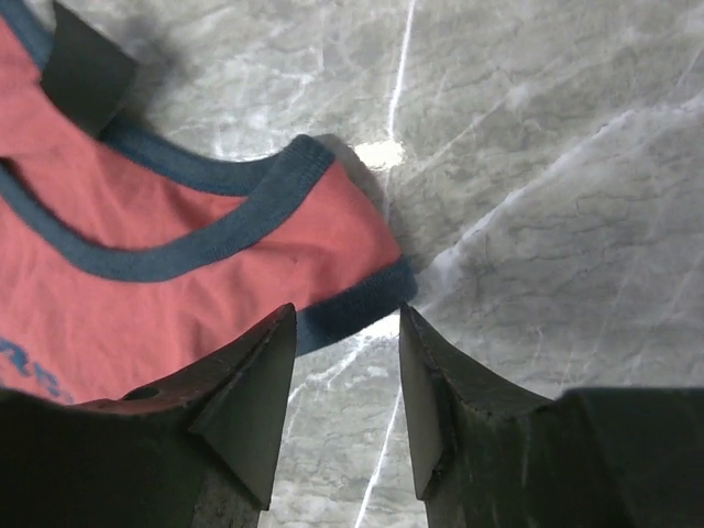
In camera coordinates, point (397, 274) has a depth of 16.4 cm.
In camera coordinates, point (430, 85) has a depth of 15.3 cm.
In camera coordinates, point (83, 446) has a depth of 4.3 cm.
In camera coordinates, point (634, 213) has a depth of 14.4 cm.
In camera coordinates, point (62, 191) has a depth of 20.4 cm.
